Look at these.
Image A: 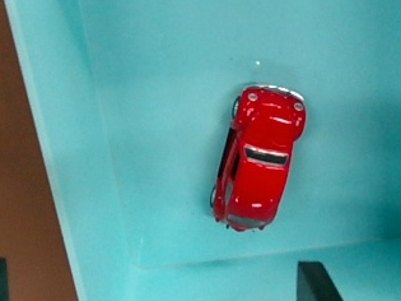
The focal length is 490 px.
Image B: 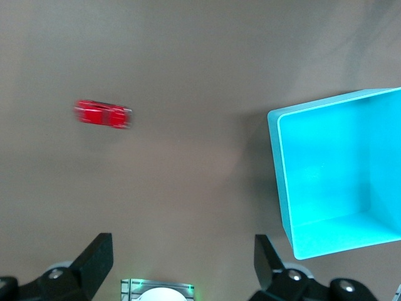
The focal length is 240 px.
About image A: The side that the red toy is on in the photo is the right.
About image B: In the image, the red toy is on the left.
